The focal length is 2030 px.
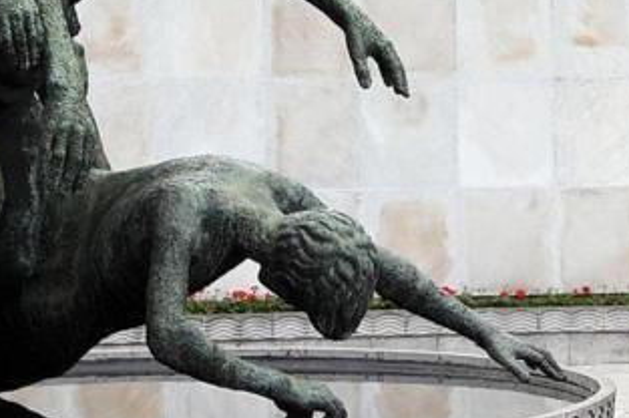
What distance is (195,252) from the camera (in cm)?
689

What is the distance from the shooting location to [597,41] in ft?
56.0

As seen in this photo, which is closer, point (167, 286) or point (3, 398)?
point (167, 286)

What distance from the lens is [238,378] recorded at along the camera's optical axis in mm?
6940

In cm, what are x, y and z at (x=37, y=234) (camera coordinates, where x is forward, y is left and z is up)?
(733, 100, -9)

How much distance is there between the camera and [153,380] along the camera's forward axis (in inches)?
390

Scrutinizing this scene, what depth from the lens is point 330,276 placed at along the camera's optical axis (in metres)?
6.93

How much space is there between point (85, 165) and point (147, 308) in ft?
2.11

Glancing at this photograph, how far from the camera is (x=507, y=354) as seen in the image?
793 cm

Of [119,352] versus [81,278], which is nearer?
[81,278]

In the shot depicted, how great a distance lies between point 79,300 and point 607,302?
31.6 ft

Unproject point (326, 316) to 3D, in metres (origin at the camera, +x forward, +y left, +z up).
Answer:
(7.02, -0.04, -0.37)

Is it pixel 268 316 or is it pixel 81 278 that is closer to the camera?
pixel 81 278

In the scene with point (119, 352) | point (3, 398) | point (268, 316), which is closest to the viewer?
point (3, 398)

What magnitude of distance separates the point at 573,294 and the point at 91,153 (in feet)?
32.4

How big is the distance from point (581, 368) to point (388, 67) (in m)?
8.90

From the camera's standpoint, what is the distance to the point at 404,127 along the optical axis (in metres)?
16.9

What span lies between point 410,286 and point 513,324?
8.65 meters

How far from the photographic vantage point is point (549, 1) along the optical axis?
1710 centimetres

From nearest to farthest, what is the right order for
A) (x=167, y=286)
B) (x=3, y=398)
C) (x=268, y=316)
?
(x=167, y=286)
(x=3, y=398)
(x=268, y=316)

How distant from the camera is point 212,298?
1653 centimetres

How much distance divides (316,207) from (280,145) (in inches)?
375

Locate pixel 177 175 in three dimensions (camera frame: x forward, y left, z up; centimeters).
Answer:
(702, 47, 11)
